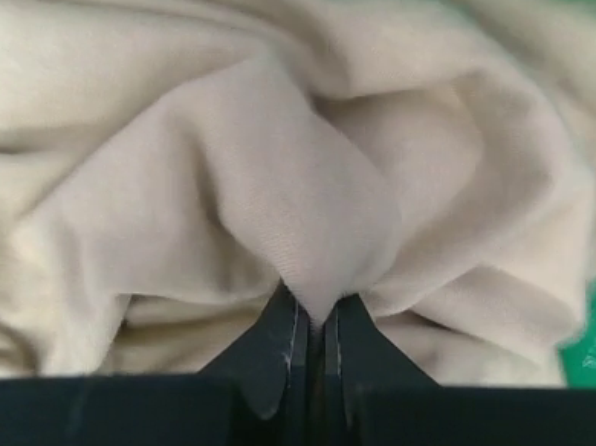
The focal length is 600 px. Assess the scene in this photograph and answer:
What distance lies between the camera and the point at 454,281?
15.9 cm

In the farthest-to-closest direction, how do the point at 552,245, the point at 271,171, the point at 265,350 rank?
the point at 552,245, the point at 271,171, the point at 265,350

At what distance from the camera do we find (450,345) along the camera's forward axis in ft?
0.545

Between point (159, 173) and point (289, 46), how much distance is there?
44 millimetres

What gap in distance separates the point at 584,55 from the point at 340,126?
0.066 m

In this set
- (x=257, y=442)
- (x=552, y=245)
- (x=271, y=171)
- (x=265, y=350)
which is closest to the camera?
(x=257, y=442)

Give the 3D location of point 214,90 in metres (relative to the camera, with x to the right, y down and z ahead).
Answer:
(-0.019, -0.031, 0.140)

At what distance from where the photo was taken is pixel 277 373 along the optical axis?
8.7cm

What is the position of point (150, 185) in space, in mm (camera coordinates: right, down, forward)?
(-35, -9, 145)

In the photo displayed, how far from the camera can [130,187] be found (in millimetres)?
146

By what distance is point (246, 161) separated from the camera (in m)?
0.138

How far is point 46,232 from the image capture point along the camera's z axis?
0.502 feet

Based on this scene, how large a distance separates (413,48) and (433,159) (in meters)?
0.028

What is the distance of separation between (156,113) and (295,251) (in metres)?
0.048

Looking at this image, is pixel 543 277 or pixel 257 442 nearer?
pixel 257 442

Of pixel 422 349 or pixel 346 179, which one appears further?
pixel 422 349

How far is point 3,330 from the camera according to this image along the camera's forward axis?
17.1 centimetres

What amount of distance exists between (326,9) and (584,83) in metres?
0.072

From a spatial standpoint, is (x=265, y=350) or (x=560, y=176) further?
(x=560, y=176)

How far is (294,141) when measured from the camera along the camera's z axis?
5.47 inches

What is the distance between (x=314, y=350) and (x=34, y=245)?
0.092 metres

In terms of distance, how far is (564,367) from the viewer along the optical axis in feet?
0.648

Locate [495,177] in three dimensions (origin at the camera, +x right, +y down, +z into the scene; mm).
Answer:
(50, -11, 150)
